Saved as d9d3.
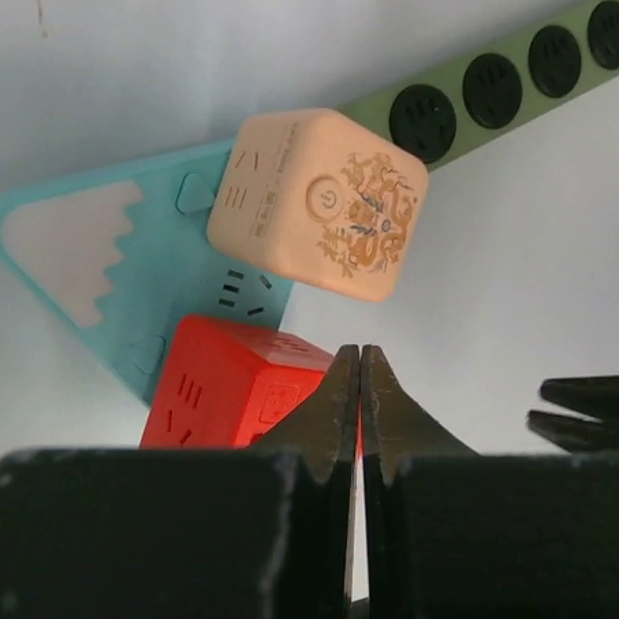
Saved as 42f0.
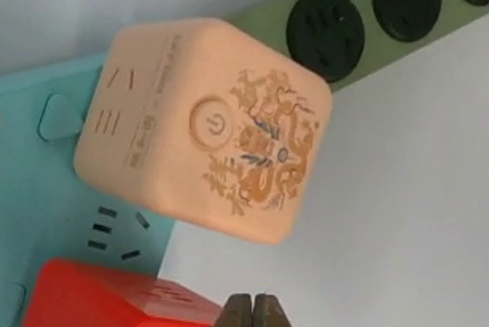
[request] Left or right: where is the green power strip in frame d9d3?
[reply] right
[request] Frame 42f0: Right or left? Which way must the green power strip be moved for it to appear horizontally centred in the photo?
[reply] left
